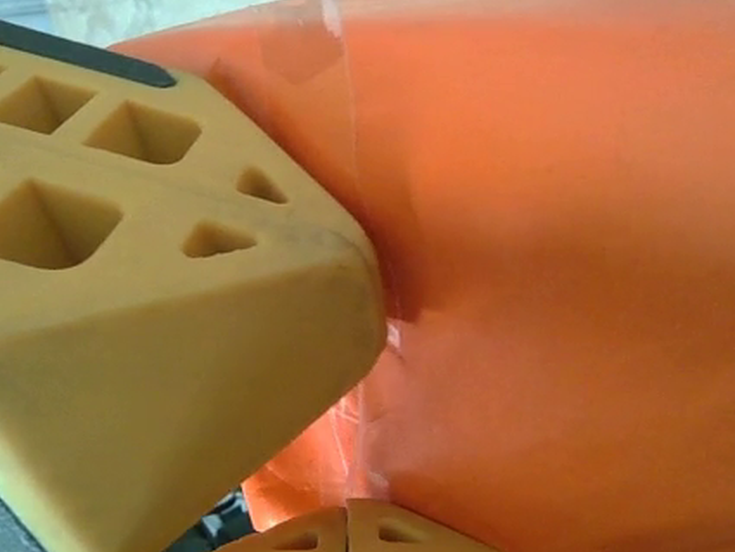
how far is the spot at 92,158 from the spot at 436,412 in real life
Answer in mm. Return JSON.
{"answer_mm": 43}
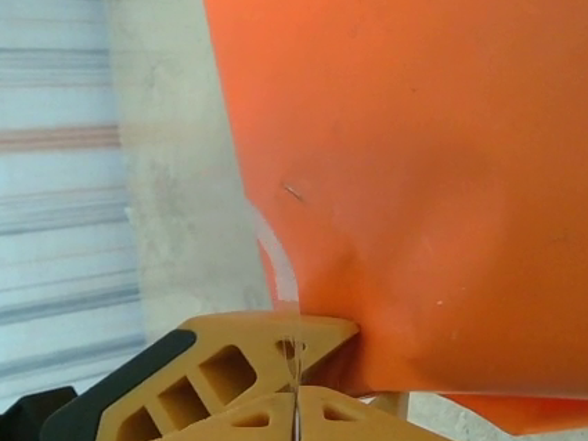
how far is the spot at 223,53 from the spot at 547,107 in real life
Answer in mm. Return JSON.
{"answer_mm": 122}
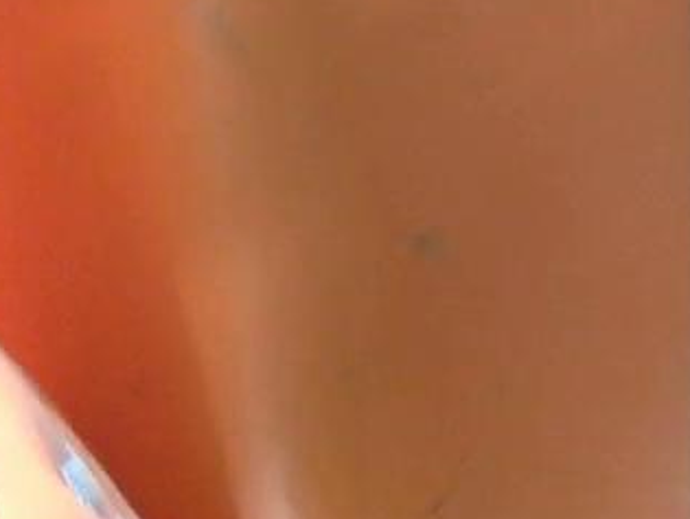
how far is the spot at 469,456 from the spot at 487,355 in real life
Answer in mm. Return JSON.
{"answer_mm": 17}
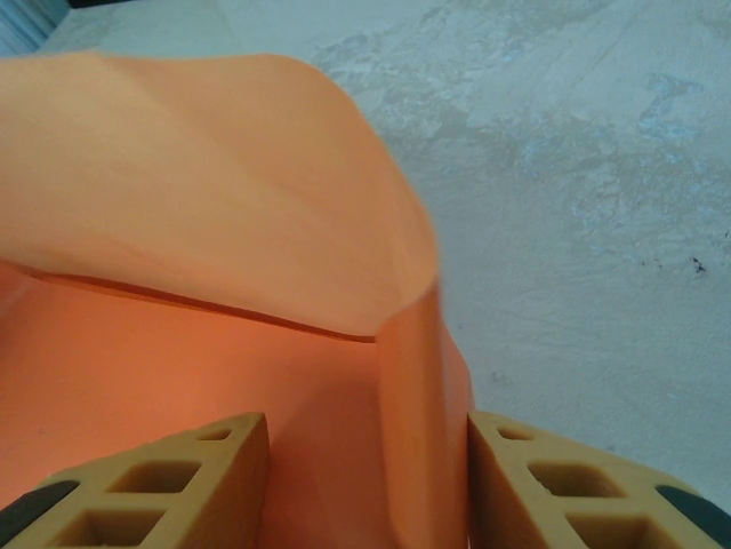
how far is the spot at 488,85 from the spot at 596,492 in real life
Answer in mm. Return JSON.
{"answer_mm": 325}
